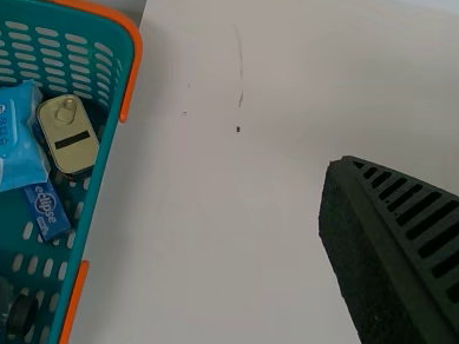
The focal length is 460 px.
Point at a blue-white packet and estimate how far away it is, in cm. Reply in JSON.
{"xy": [10, 153], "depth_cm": 53.4}
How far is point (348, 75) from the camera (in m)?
0.530
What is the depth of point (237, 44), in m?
0.530
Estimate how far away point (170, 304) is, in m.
0.411
